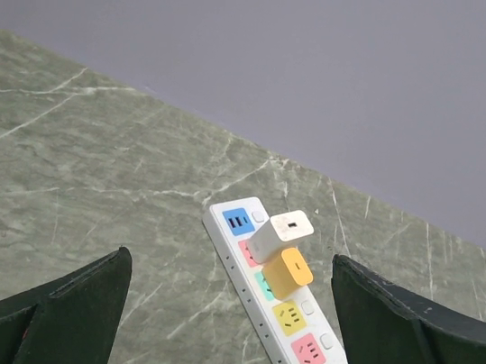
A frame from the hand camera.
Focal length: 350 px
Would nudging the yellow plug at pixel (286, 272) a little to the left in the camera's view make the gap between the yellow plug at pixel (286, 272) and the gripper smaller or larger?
Smaller
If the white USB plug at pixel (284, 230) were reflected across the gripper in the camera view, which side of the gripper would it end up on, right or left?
Left
